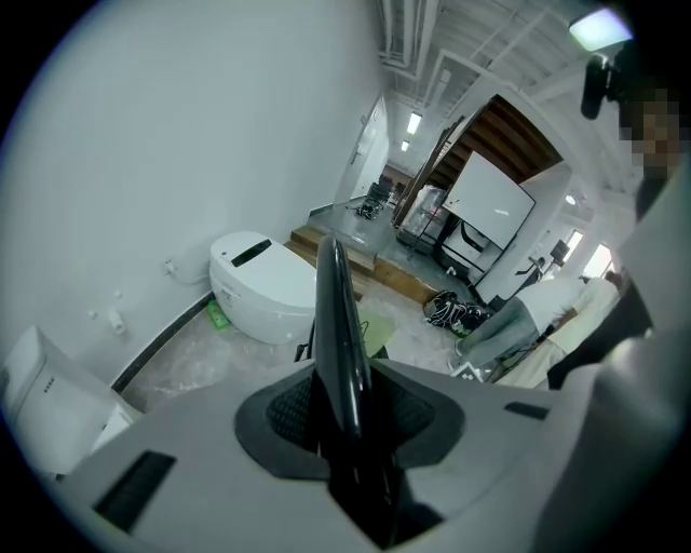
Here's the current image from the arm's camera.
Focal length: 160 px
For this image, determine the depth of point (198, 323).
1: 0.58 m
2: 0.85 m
2: 0.85 m

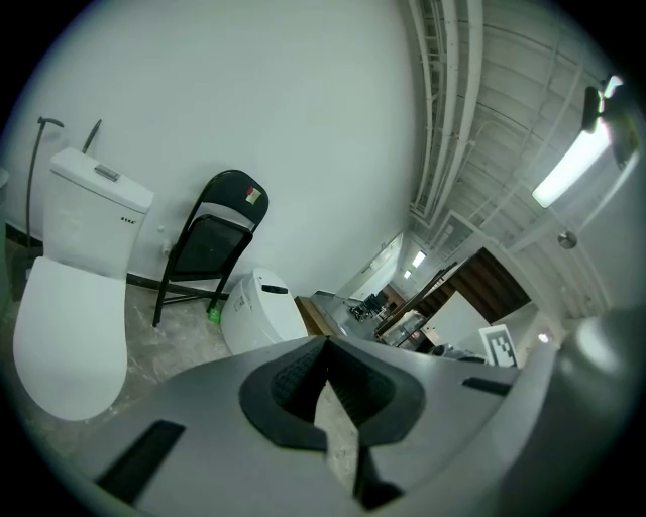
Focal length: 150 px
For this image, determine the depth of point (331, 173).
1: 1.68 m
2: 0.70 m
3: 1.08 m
3: 1.08 m

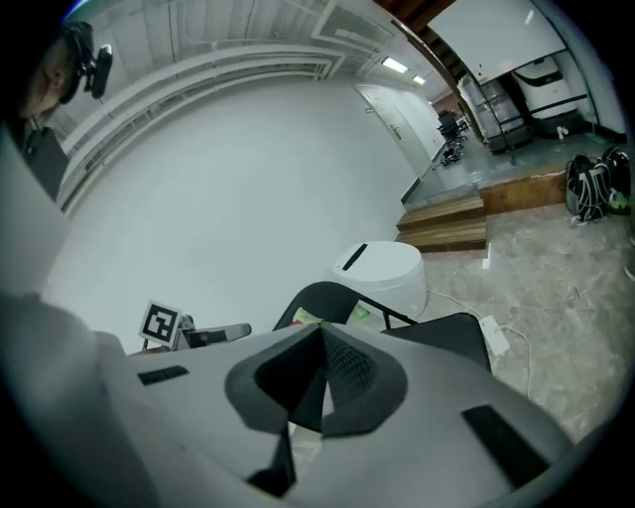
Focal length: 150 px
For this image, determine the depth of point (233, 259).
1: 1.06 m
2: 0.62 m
1: 1.06 m

